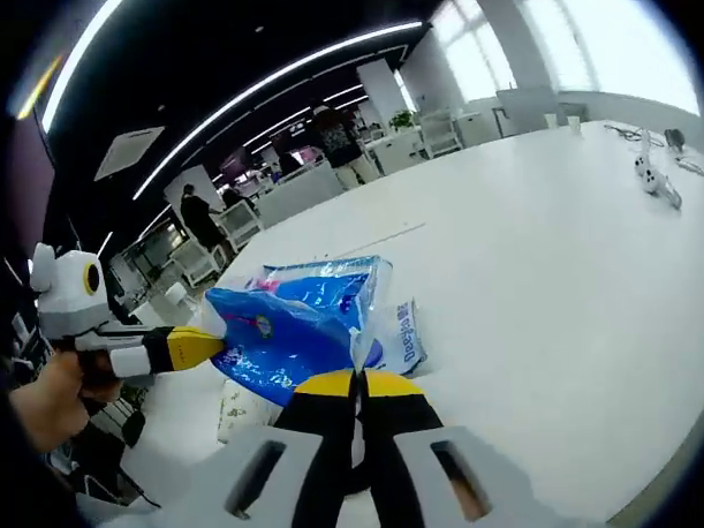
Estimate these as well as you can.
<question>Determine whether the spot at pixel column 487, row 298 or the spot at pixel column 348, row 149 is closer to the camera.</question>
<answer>the spot at pixel column 487, row 298</answer>
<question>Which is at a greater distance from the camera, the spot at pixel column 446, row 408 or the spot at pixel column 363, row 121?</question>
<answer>the spot at pixel column 363, row 121</answer>
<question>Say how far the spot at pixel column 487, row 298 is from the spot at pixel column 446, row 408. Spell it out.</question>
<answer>fifteen centimetres</answer>
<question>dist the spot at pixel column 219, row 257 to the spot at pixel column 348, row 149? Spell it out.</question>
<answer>two hundred six centimetres</answer>
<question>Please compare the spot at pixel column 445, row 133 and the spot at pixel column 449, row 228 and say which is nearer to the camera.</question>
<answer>the spot at pixel column 449, row 228</answer>
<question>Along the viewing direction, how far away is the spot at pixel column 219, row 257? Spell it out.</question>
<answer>two hundred seventy-eight centimetres</answer>
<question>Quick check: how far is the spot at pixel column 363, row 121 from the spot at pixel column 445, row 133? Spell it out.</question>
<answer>two hundred eighty-one centimetres</answer>
